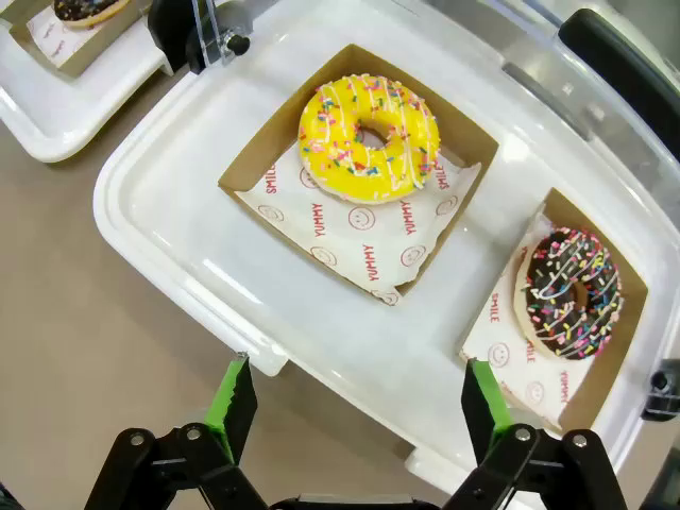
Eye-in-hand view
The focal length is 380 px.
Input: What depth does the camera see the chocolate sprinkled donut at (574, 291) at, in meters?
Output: ~0.228 m
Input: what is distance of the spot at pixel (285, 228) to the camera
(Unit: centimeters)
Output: ~24.4 cm
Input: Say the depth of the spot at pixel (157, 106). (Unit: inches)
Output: ~9.1 in
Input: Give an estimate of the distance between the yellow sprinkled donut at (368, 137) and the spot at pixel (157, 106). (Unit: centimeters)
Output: ~14.9 cm
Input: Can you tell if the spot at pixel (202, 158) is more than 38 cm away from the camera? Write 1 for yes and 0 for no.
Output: 0
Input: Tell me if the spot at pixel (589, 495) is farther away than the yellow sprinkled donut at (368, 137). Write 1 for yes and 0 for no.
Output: 0
